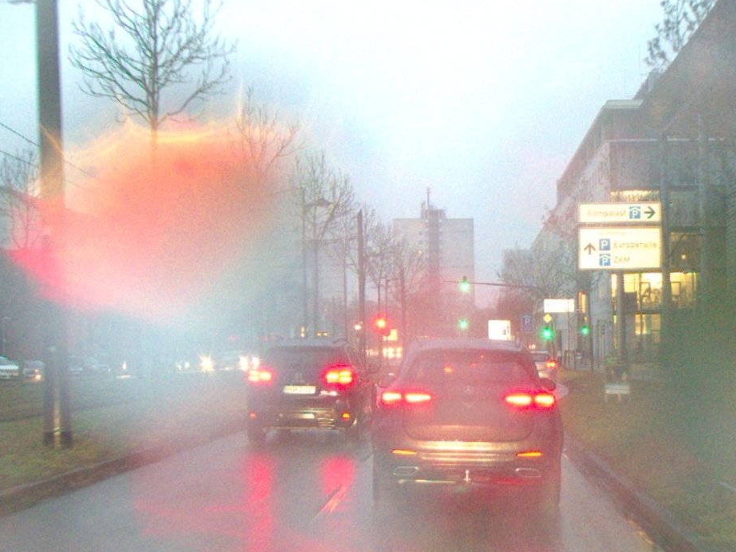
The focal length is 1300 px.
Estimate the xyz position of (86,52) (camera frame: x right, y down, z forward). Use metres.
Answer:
(-5.08, -3.85, 24.39)

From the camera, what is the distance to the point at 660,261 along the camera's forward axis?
3078 centimetres

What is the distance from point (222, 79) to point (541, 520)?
15.0 m

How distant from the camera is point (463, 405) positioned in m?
11.7

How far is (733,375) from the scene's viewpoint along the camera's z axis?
99.4 feet

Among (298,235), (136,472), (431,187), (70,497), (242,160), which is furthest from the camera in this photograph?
(298,235)

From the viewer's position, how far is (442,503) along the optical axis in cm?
1169

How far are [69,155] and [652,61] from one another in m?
10.2

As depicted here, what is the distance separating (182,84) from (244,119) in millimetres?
13036

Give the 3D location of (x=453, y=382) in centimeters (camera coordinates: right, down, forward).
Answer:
(78, 92, 1178)

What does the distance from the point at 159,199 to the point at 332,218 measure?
2471cm

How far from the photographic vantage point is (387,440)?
11739 mm

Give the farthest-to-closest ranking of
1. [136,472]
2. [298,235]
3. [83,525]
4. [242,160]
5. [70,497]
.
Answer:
[298,235]
[242,160]
[136,472]
[70,497]
[83,525]

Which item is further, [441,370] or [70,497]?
[70,497]

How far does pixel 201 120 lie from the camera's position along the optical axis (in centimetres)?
2481

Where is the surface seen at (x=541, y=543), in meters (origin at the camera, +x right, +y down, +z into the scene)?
(1.56, 2.30, 11.50)

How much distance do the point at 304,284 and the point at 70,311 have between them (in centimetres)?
425

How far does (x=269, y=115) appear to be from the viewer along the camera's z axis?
37.6 metres

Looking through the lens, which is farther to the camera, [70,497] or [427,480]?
[70,497]

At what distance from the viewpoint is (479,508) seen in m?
11.6

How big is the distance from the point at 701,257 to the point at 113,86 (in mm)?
14425

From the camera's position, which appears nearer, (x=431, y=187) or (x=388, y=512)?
(x=388, y=512)

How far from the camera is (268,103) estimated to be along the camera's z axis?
123ft
